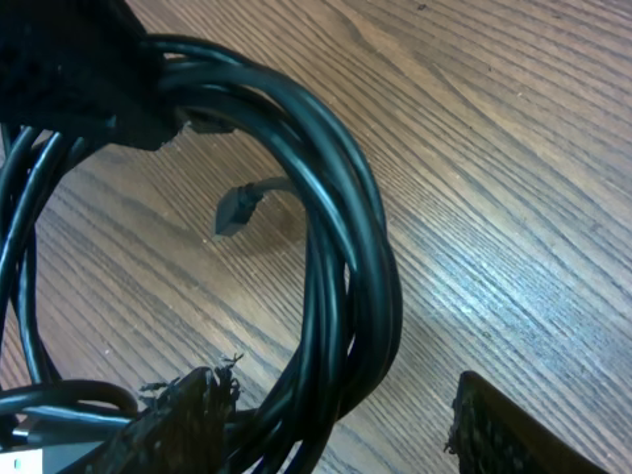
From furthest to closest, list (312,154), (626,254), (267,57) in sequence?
(267,57), (626,254), (312,154)

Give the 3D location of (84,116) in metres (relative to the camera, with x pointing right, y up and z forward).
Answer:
(-0.060, 0.031, 0.115)

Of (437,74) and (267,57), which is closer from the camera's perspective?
(437,74)

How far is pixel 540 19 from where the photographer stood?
0.23 m

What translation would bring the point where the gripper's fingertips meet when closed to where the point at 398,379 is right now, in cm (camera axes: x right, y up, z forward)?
(3.4, -3.4, 10.8)

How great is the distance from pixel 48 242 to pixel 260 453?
0.793 feet

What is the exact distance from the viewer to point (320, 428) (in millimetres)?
104

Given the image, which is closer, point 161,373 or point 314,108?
point 314,108

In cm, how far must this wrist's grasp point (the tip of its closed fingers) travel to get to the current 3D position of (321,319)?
1.7

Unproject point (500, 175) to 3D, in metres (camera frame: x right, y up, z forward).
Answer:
(0.094, 0.031, 0.211)

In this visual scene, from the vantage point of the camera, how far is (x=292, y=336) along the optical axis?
0.22m

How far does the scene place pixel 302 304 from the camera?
0.23 meters

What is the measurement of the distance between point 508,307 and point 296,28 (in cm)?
20.7

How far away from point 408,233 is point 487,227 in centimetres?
3.9

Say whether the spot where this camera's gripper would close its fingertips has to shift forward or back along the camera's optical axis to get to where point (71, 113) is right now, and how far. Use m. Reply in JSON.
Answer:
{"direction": "forward", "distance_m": 0.018}

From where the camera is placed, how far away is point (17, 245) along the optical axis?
0.14m

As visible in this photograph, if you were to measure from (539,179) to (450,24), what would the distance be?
0.345ft

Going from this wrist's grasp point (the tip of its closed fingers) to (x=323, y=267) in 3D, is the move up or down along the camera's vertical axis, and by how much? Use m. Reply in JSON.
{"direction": "up", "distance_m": 0.027}

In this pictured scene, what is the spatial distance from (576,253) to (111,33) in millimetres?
201

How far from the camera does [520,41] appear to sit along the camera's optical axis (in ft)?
0.74

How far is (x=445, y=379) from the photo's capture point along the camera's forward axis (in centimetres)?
19.6

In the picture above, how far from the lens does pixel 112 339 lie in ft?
0.83

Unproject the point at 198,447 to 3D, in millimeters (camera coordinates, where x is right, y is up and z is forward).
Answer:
(-21, -37, 77)

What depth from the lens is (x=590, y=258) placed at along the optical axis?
0.19 metres

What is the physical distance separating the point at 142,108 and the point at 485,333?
0.17 metres

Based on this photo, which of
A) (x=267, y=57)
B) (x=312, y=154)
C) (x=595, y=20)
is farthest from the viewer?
(x=267, y=57)

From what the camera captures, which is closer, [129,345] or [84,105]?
[84,105]
